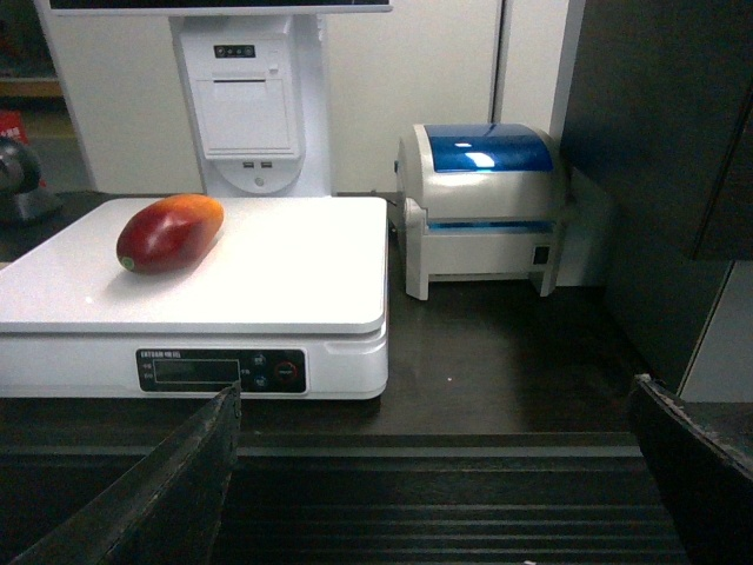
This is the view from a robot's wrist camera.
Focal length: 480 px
is the mango more right than the gripper fingers
Write 1 for yes and 0 for no.

0

Need depth of the mango from the camera. Report lengths in centimeters. Round it.

39 cm.

